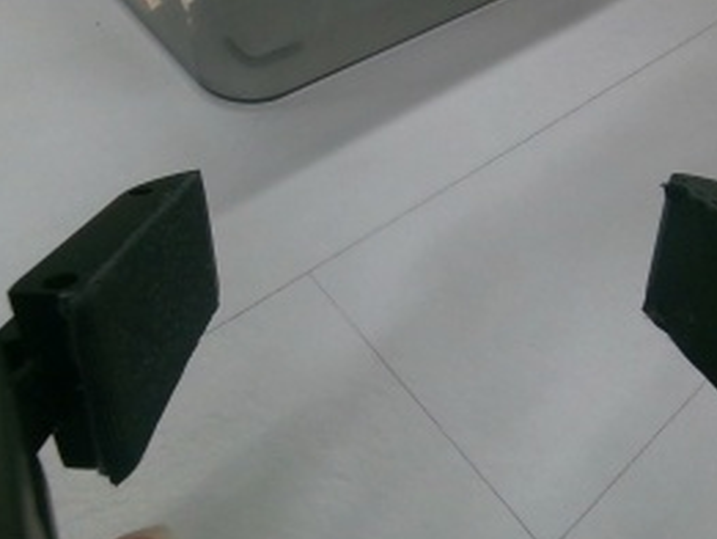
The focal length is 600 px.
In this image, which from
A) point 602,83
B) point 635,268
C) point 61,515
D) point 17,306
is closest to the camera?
point 17,306

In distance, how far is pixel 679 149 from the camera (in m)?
0.209

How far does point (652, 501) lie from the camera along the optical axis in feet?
0.467

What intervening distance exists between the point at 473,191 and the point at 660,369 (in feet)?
0.253

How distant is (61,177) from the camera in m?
0.182

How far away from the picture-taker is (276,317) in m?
0.162

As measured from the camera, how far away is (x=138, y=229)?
0.286 feet

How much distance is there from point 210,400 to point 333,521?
0.042 m

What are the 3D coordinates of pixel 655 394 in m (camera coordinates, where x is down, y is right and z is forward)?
(0.034, 0.081, 0.158)

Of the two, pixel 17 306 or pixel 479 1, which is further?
pixel 479 1

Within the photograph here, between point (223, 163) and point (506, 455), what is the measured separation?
0.392 feet

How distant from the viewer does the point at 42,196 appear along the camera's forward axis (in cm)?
17.8

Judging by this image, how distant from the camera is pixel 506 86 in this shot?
219 millimetres

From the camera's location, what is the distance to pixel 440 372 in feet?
0.516

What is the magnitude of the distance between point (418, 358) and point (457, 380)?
12 millimetres

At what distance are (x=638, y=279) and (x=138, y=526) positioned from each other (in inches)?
5.93

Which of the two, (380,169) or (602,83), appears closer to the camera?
(380,169)

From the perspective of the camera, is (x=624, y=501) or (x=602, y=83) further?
(x=602, y=83)

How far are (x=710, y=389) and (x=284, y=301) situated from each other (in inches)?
4.73

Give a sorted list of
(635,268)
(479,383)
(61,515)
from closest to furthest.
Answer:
(61,515) < (479,383) < (635,268)

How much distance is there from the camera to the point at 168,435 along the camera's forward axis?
14.4 cm

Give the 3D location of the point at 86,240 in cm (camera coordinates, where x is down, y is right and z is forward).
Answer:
(-0.4, -3.8, 8.5)

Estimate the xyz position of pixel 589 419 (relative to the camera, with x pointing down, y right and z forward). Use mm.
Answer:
(39, 60, 153)
